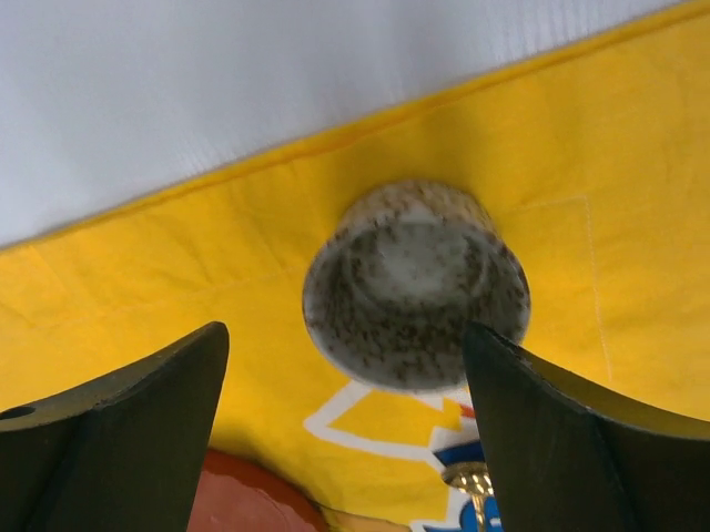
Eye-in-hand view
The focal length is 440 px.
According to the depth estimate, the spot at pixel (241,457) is two hundred forty-six millimetres from the camera.
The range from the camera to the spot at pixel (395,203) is one hundred twenty-eight millimetres.
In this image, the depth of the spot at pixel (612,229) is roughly one hundred fifty-one millimetres.
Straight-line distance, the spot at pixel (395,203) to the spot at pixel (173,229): ninety-eight millimetres.
